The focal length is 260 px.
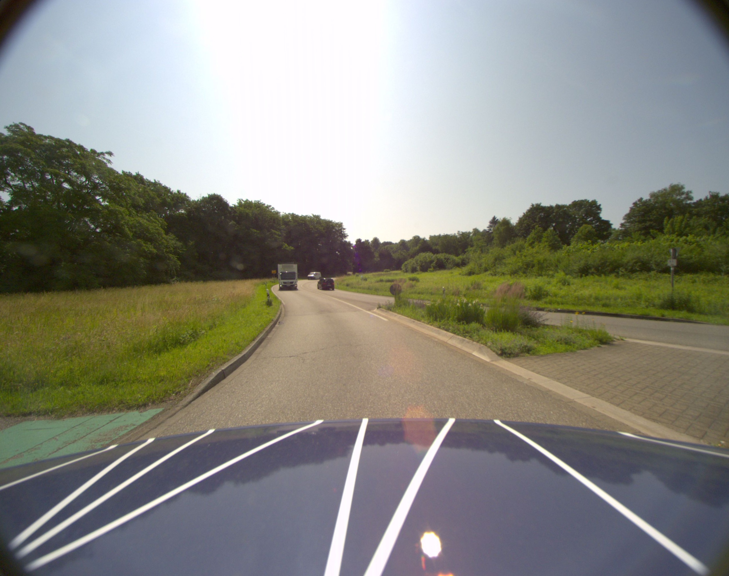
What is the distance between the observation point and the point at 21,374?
4.05 m

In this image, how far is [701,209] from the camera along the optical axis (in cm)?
6025

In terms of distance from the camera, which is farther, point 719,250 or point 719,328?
point 719,250

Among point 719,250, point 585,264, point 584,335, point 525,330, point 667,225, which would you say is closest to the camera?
point 584,335

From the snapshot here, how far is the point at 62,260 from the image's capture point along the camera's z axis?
34863mm

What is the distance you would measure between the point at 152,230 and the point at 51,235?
11.1m

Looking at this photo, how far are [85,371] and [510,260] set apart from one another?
35.6 m

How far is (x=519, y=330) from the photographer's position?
279 inches

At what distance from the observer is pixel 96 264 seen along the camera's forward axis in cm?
3037

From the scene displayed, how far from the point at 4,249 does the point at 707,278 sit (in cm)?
5700

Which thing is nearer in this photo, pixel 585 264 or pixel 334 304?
pixel 334 304

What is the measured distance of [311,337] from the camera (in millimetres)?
8041

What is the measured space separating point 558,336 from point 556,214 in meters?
92.2

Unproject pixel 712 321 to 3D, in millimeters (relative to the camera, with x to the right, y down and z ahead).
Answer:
(11592, 1016, 8557)

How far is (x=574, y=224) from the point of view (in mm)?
74253

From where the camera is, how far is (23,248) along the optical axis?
28.1 meters

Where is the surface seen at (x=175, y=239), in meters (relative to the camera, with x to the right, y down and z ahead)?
(-39.55, -10.71, 53.17)

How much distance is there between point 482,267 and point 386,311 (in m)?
26.1

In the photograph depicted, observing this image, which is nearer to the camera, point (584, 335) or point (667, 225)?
point (584, 335)

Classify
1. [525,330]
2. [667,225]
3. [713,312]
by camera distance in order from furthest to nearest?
1. [667,225]
2. [713,312]
3. [525,330]

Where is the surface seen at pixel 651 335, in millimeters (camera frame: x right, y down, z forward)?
(7893, 1228, 7084)

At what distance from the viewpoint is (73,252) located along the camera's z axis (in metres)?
35.0

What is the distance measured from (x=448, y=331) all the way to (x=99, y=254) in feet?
137
